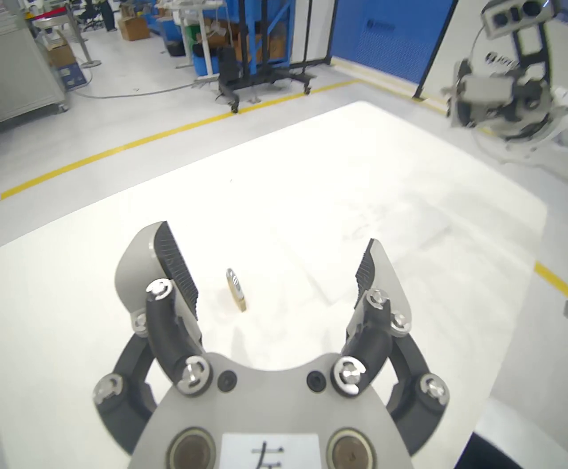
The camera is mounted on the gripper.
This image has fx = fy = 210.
1. Depth to the spot at pixel (278, 91), please.
A. 22.7 ft B. 8.0 ft C. 13.5 ft
B.
2. Distance of the spot at pixel (278, 91) relative to the table @ (311, 177)?
A. 4.6 ft B. 8.4 ft
B.
3. Find how much deeper the spot at pixel (242, 28) is than the table @ (311, 177) in this image.
A. 4.7 ft B. 10.0 ft
A.
